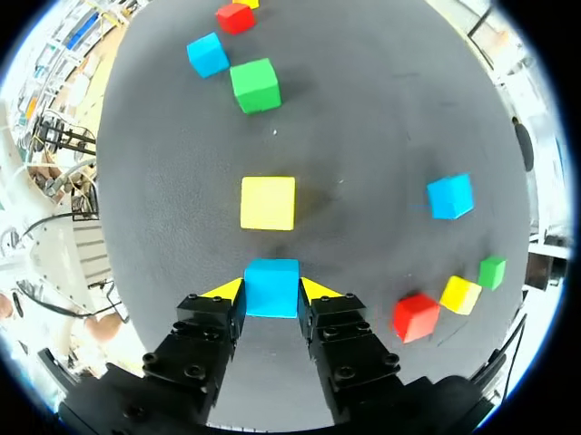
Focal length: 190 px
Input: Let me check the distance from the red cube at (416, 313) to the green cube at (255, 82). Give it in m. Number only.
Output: 0.206
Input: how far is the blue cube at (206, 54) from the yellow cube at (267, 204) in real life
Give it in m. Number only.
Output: 0.142
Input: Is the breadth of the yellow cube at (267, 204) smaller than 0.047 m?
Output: yes
